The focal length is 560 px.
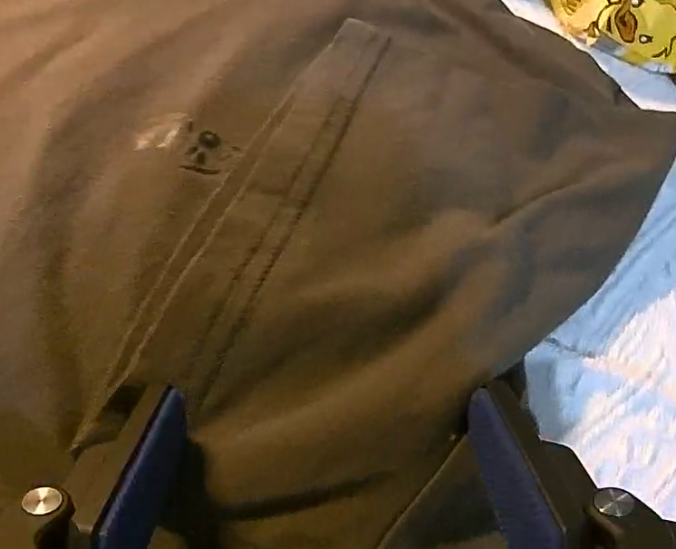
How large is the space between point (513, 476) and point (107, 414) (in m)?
0.087

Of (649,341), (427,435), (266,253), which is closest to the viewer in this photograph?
(427,435)

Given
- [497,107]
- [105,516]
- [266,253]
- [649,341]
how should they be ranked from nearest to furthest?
1. [105,516]
2. [266,253]
3. [649,341]
4. [497,107]

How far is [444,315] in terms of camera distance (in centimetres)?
14.2

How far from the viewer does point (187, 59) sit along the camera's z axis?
0.607 ft

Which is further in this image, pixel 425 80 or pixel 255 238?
pixel 425 80

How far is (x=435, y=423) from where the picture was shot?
125 mm

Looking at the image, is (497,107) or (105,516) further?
(497,107)

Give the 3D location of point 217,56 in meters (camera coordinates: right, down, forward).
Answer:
(-0.044, -0.078, 0.188)

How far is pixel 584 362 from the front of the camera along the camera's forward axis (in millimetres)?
159

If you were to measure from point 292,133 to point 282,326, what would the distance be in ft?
0.227

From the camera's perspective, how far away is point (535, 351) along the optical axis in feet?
0.517

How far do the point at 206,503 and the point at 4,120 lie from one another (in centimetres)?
13.8

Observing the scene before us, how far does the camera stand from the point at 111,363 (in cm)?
12.3

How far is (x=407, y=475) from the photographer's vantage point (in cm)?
12.0

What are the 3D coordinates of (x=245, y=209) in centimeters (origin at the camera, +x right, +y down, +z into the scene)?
(-2.6, -1.8, 15.5)

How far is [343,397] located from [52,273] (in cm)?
8.1

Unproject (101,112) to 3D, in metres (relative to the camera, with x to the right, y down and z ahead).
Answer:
(-0.078, -0.052, 0.166)

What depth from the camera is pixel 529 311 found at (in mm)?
148

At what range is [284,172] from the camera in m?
0.165

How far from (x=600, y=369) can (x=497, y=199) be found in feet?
0.207

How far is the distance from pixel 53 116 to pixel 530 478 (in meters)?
0.171

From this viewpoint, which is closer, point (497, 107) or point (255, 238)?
point (255, 238)
